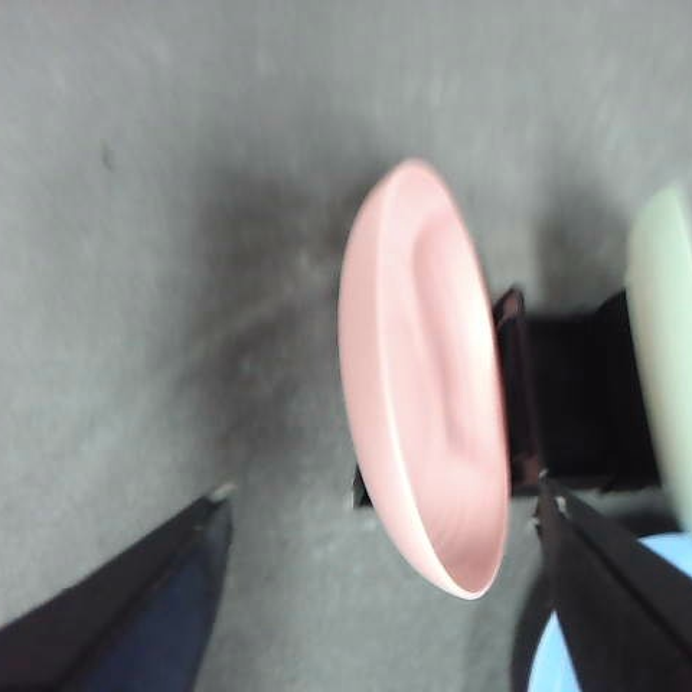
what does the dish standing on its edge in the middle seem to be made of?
it looks like smooth plastic.

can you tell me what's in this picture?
a pink plate stands on edge in a dark rack on a grey surface, with a pale green dish and something light blue partly in view on the right and dark gripper fingers at the bottom.

Under 20 in from my fingertips to the pink plate seen at <423, 378>? Answer yes or no.
Yes

